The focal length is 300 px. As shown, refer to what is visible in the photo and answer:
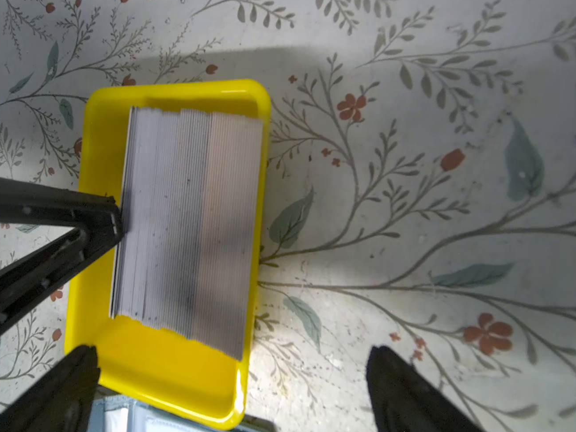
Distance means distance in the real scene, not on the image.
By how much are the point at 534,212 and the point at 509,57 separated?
2.34 inches

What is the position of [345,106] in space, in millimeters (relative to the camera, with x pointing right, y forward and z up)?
(26, 148, 50)

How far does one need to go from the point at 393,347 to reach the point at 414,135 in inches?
3.49

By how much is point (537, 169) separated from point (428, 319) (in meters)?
0.07

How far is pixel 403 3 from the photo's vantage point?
143 millimetres

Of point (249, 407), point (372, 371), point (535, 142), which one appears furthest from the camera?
point (249, 407)

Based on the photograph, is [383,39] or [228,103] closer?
[228,103]

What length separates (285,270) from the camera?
0.15 m

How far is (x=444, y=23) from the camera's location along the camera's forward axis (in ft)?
0.46

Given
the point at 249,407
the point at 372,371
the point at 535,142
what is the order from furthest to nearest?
the point at 249,407 > the point at 535,142 > the point at 372,371

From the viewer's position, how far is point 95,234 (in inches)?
4.20

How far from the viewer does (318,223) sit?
0.15 meters

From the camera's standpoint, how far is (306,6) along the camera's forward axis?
150 mm

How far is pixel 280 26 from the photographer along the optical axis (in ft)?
0.50

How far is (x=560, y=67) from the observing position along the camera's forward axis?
0.441 feet

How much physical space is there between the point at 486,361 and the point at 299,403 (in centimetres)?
8.1

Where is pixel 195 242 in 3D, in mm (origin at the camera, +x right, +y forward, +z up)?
(-37, 112, -9)

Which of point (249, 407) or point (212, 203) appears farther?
point (249, 407)

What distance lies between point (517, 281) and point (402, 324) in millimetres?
46

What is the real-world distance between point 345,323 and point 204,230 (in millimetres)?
81

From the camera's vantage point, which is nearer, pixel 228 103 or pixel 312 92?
pixel 228 103

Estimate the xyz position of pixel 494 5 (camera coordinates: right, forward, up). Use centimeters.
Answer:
(8.5, 13.7, 8.3)

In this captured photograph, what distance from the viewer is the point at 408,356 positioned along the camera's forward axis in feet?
0.48
